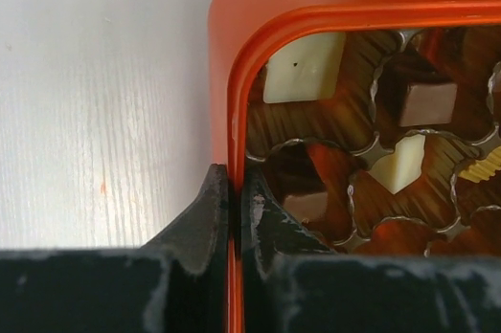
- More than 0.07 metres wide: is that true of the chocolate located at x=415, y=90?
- No
